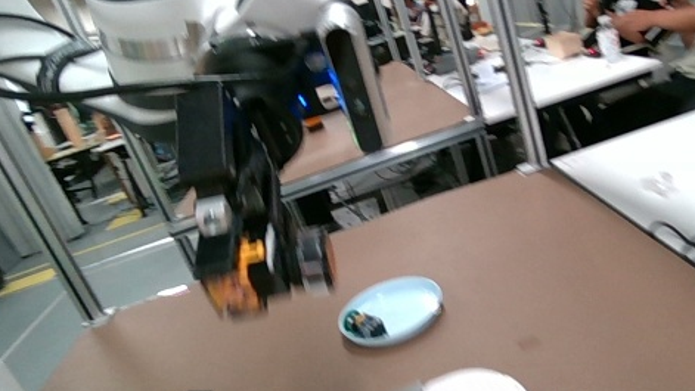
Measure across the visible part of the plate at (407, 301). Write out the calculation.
Physical size ≈ 18.4 cm
Opposite edges: (344, 335), (439, 288)
Size in the image = √((439 − 344)² + (335 − 288)²) = 106 px
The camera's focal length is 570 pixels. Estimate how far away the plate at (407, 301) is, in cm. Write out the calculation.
Distance = focal length × physical size / size in the image = 570 × 18.4 / 106 = 98.9 cm
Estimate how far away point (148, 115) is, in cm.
40.5
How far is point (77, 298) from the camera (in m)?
1.356
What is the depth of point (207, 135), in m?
0.358
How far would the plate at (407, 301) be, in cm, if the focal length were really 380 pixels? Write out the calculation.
Distance = focal length × physical size / size in the image = 380 × 18.4 / 106 = 66.0 cm
